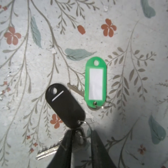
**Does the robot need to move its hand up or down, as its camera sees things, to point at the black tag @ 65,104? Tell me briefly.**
Camera frame says up.

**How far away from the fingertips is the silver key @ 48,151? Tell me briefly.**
The fingertips are 1.5 in from the silver key @ 48,151.

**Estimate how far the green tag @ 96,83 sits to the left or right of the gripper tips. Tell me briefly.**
Maybe 0.6 in to the right.

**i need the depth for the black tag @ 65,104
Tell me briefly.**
It's about 3.8 in away.

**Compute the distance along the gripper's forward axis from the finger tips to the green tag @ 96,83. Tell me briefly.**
About 0.9 in along the axis.

